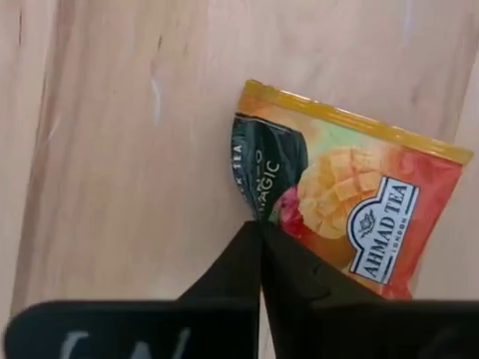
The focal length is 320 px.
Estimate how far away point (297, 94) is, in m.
0.10
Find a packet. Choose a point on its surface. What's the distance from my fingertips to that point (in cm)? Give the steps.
Where the fingertips would meet: at (261, 238), depth ~ 11.0 cm
Packet: at (346, 179), depth ~ 9.6 cm
Forward = object depth - fingertip depth = 9.6 - 11.0 = -1.4 cm
Right of the fingertips ~ 2.4 cm
Down from the fingertips ~ -2.0 cm
Distance = sqrt(forward**2 + right**2 + down**2) = sqrt((-1.4)**2 + 2.4**2 + (-2.0)**2) = 3.4 cm
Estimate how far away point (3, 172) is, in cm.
9.7
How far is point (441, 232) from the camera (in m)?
0.11
